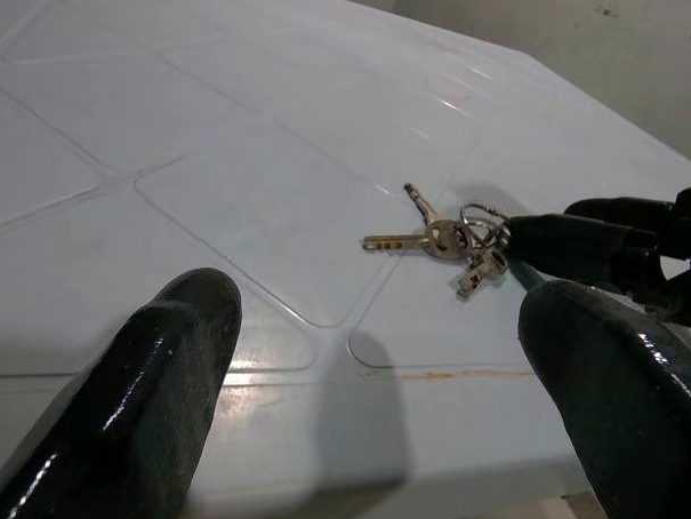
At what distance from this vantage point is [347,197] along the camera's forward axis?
24.1 cm

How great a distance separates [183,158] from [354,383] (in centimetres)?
14.1

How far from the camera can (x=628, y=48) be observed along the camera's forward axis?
3.016 ft

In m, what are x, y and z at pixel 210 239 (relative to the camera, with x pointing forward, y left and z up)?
(0.179, 0.052, 0.008)

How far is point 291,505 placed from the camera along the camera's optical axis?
0.115 m

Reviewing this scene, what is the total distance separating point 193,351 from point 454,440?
96 millimetres

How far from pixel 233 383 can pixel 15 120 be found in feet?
0.540

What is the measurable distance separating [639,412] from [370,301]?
0.119 m

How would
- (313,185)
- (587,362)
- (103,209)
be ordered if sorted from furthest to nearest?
(313,185)
(103,209)
(587,362)

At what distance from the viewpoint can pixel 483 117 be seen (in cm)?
45.7

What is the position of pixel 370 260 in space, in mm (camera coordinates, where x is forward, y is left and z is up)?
(202, -11, 0)

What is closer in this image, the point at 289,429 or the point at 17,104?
the point at 289,429

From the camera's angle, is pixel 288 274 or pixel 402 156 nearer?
pixel 288 274

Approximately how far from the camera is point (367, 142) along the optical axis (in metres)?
0.309

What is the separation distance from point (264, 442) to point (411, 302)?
0.290 ft

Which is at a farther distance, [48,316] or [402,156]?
[402,156]

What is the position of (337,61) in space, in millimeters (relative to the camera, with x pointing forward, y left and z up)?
(458, 7, 198)

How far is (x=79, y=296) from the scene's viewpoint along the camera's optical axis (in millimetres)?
138

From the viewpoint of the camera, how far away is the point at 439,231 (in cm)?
22.9

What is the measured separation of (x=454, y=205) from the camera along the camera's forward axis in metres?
0.273

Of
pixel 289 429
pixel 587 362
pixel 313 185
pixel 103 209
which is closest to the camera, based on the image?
pixel 587 362

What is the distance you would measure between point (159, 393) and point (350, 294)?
0.118m

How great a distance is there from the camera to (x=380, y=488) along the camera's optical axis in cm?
12.5
